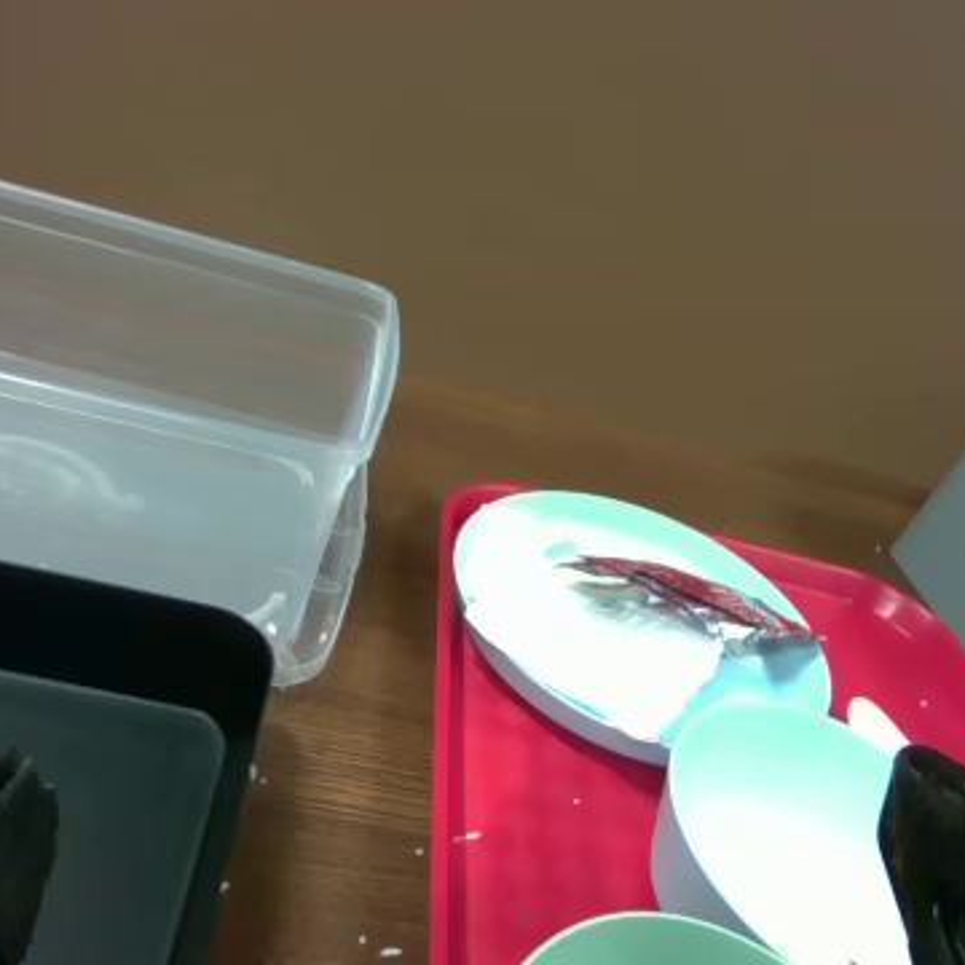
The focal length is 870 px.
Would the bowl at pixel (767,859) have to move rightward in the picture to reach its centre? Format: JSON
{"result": "no"}
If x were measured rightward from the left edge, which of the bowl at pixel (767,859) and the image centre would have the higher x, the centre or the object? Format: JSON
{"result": "the object"}
